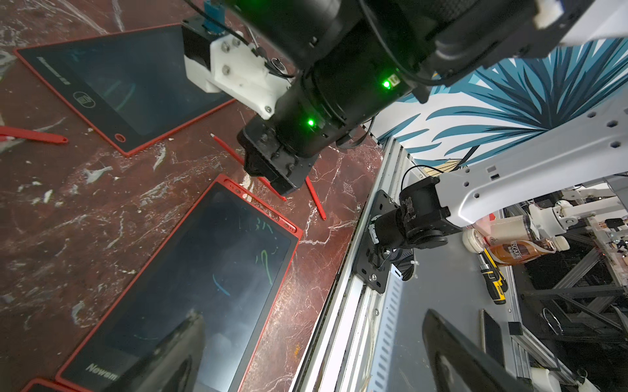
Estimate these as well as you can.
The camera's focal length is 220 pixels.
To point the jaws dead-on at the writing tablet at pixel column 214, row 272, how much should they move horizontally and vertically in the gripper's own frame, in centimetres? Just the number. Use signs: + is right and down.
[-11.3, 10.1]
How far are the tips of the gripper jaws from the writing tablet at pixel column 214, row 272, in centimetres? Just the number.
19.7
